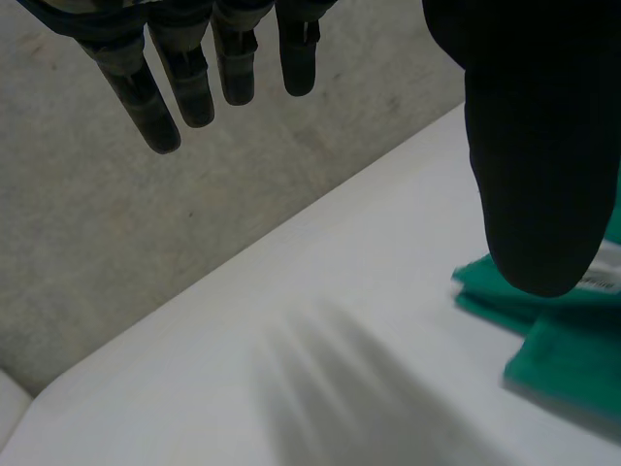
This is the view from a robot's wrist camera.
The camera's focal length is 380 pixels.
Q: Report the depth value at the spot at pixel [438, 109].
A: The depth is 750 mm.
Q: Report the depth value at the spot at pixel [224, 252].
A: The depth is 653 mm.
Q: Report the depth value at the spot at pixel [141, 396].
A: The depth is 405 mm.
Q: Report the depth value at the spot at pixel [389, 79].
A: The depth is 704 mm.
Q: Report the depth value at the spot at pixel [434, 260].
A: The depth is 352 mm.
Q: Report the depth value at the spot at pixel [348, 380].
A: The depth is 275 mm.
